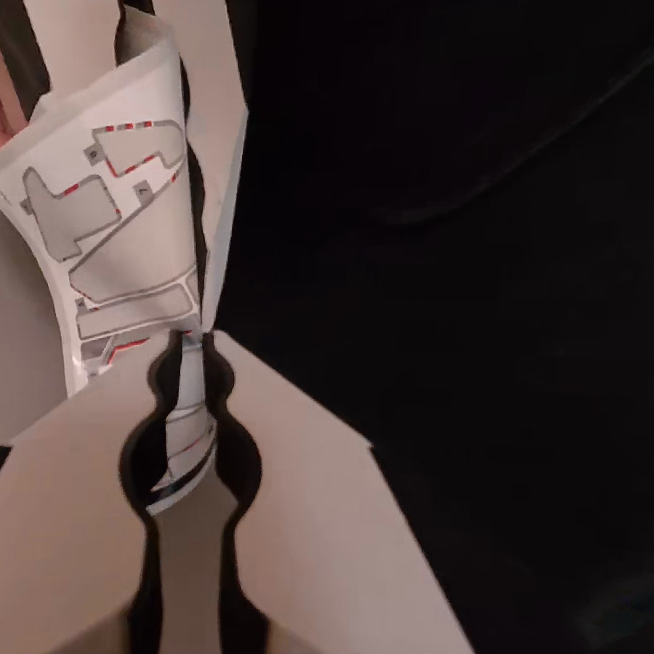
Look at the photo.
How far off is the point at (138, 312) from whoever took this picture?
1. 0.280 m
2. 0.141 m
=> 2.
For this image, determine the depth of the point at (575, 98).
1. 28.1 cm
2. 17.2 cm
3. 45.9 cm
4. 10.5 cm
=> 2.
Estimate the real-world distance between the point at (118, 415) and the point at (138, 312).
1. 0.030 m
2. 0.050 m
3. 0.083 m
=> 2.
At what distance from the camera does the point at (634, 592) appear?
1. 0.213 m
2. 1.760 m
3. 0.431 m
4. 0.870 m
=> 1.
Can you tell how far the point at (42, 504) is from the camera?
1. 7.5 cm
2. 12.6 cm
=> 1.
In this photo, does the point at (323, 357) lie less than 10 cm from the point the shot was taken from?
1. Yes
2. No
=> 2.
